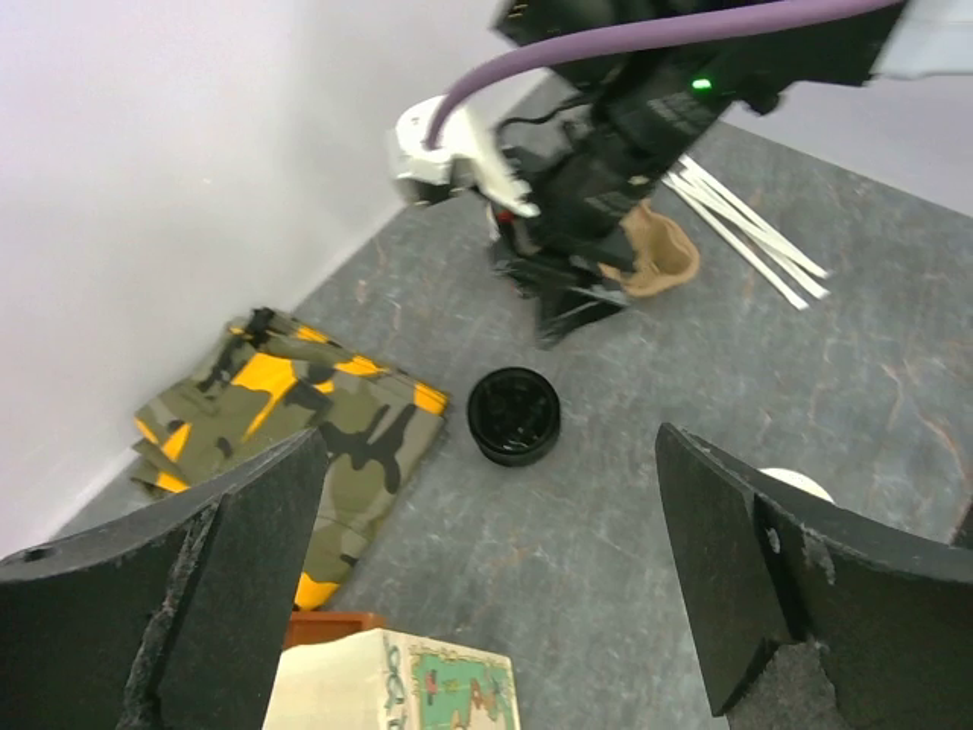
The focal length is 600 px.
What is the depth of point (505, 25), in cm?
26.9
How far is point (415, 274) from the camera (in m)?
0.745
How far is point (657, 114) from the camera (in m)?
0.282
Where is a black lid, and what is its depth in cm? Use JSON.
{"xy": [514, 406], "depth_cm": 59.1}
